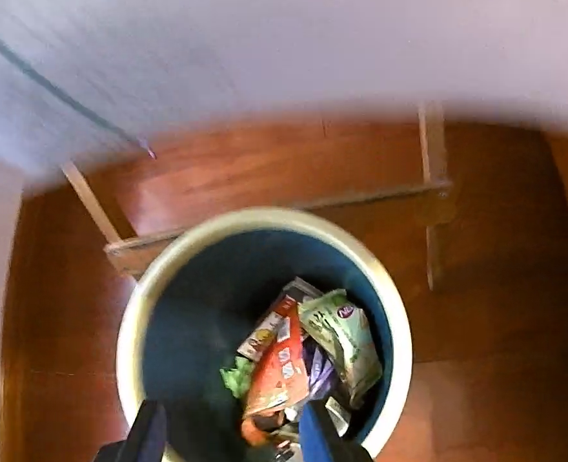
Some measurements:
### Taking the point at (476,386) as the reference, how far behind it is the point at (26,459) in depth? Answer in a sentence.
From the camera, the point at (26,459) is more distant than the point at (476,386) by 10.2 cm.

### Which one is closer to the lens, the point at (501,315) or the point at (179,300), in this image? Answer in a sentence.
The nearer to the camera, of the point at (501,315) and the point at (179,300), is the point at (179,300).

### What's the distance from my viewpoint to the point at (544,167)? Tell me briefly.
The point at (544,167) sits 52.9 cm from the camera.

### Estimate how far from the lens the point at (193,182) is. Answer in a sentence.
Looking through the camera, the point at (193,182) is about 67.0 cm away.

